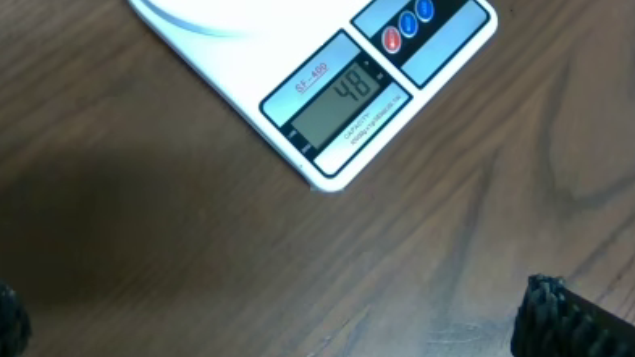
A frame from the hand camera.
What's the horizontal offset of the scale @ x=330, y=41 from the tool tip in this view?
[a] left: 1.2 in [b] right: 1.2 in
-> [b] right: 1.2 in
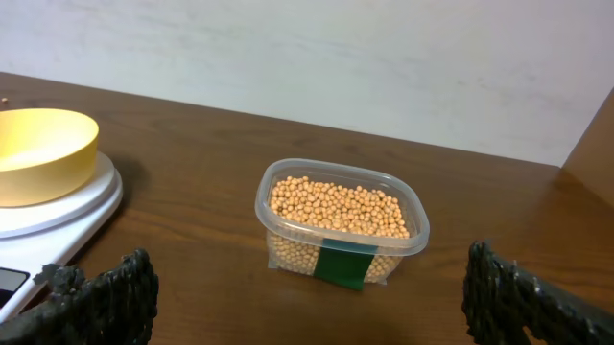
What's the horizontal offset of the pale yellow bowl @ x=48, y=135 from the tool tip in this view?
[a] left: 10.4 in [b] right: 10.4 in
-> [a] left: 10.4 in
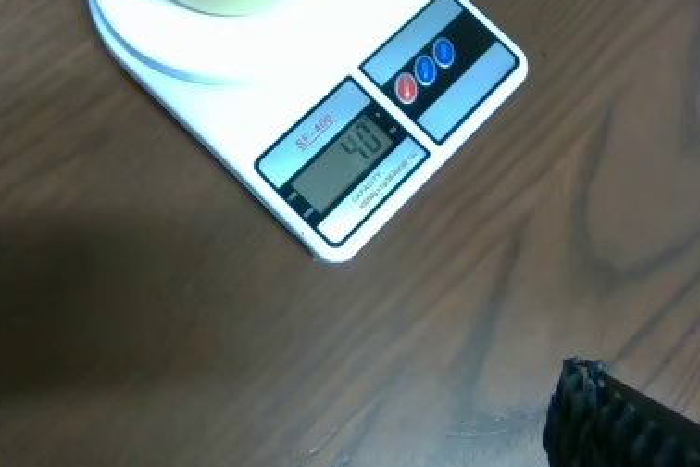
What's the horizontal offset of the scale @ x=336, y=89 from the tool tip in this view?
[a] left: 1.2 in [b] right: 1.2 in
-> [b] right: 1.2 in
